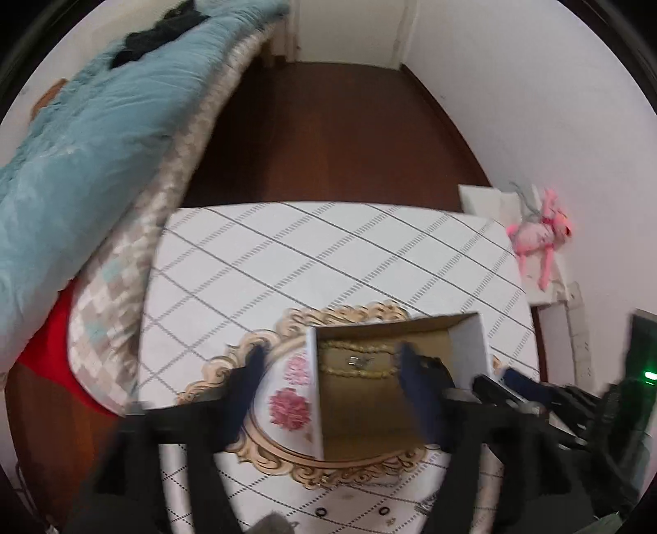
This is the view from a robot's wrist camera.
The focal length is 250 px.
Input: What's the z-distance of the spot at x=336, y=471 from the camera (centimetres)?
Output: 21.7 centimetres
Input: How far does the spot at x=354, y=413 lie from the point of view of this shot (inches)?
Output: 9.6 inches
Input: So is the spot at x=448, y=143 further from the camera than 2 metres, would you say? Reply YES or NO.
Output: NO
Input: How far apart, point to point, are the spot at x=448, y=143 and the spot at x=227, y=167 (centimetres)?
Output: 114.0 centimetres
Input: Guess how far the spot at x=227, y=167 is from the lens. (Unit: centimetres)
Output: 92.2 centimetres
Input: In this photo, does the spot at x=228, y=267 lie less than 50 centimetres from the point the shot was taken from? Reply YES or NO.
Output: YES
